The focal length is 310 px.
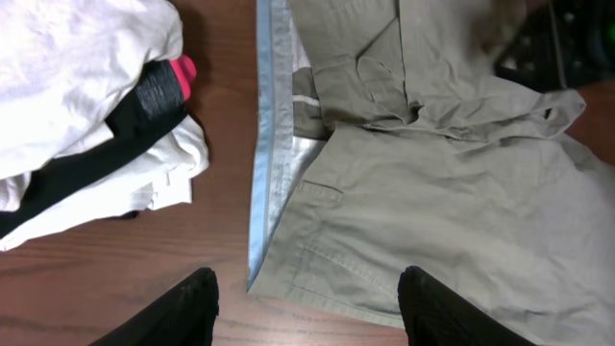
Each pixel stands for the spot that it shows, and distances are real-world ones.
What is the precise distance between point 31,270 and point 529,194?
1.869ft

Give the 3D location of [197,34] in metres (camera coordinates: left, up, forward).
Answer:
(0.133, 0.164, 0.365)

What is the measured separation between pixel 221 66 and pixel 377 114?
0.194m

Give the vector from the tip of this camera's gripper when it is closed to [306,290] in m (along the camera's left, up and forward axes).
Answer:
(0.004, -0.096, 0.249)

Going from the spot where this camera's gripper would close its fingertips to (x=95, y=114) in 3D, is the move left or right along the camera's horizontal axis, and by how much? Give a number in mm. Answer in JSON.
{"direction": "left", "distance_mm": 159}

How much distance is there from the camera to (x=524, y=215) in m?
0.386

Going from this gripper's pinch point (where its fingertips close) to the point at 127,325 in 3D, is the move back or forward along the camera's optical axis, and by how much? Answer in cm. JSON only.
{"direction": "back", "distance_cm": 3.5}

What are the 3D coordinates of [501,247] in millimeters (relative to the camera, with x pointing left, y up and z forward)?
(-232, -91, 376)

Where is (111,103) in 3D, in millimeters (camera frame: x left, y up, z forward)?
(154, 54, 240)

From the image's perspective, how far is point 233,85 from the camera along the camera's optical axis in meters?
0.364

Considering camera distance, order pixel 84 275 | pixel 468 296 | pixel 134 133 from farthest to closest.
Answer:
pixel 468 296 → pixel 84 275 → pixel 134 133

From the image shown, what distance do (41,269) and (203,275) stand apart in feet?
1.118

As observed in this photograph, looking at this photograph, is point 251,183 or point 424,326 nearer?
point 424,326

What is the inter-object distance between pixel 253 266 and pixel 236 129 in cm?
15.5

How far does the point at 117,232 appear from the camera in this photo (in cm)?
32.7

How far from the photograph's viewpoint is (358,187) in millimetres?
365

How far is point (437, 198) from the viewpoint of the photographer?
375 mm

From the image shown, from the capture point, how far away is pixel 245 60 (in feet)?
1.211

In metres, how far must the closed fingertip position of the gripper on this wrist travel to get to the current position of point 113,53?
0.238

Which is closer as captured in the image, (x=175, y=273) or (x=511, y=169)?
(x=175, y=273)

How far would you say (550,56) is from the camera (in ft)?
0.748

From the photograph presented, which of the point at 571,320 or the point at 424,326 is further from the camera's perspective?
the point at 571,320

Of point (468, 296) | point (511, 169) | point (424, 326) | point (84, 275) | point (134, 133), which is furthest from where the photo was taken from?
point (511, 169)

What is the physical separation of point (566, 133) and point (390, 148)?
248 millimetres

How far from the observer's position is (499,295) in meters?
0.366

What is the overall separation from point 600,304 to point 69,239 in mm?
615

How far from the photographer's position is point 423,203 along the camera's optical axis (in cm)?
37.2
